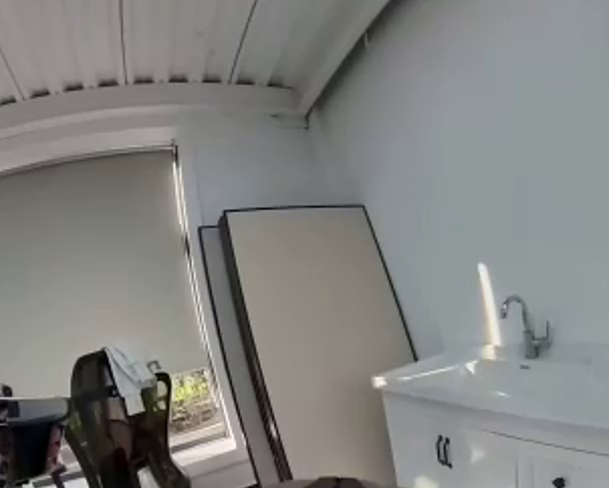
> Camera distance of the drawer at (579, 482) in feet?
1.4
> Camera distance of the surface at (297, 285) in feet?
5.5
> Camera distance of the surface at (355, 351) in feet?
5.2
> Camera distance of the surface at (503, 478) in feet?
2.1
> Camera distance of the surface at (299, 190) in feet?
8.0
